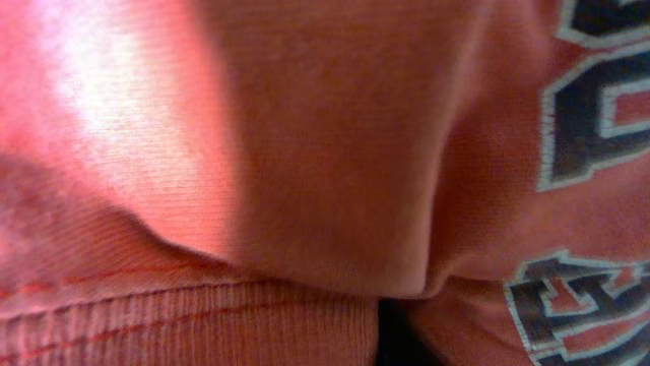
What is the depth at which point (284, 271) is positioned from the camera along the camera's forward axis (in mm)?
65
